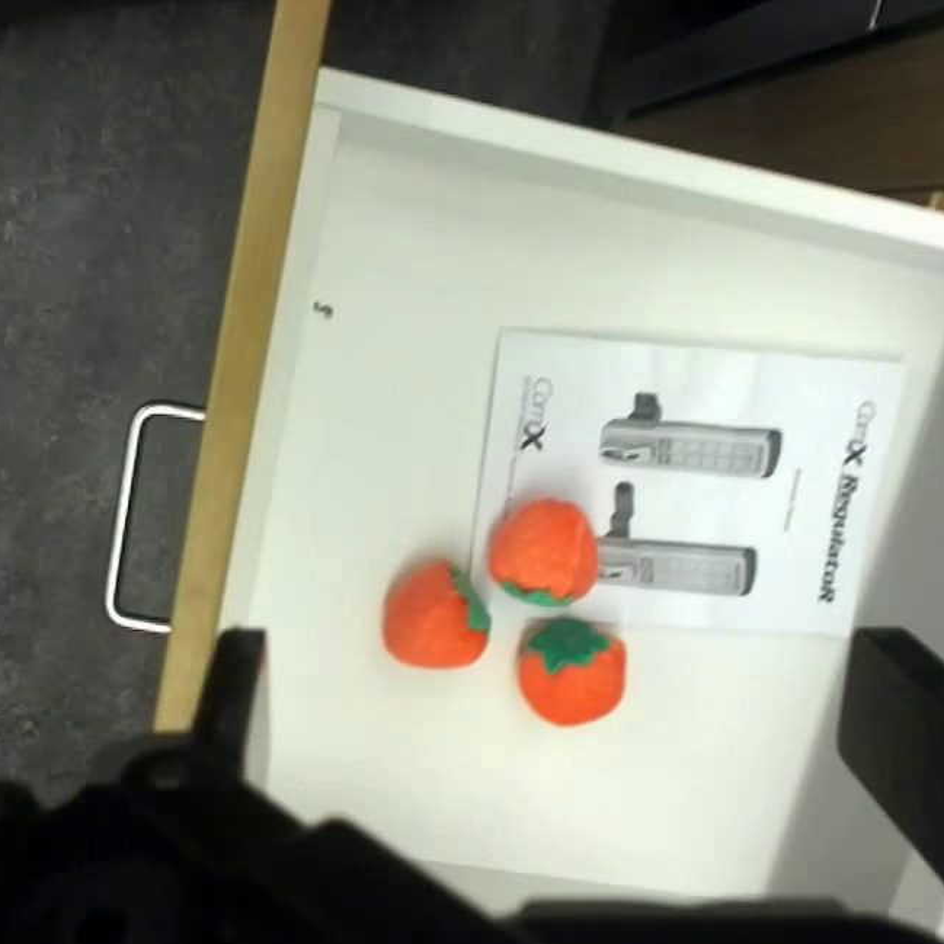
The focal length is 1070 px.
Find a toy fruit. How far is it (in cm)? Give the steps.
Position in the image: (570, 664)
Edge pixels: (518, 672), (624, 672)
Size in the image = 624 - 518 = 106 px
Real size ≈ 5.2 cm
Depth = focal length * real size / size in the image = 1070 * 5.2 / 106 = 52.5 cm
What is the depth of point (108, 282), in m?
1.208
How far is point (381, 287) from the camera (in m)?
0.510
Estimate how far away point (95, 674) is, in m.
1.335
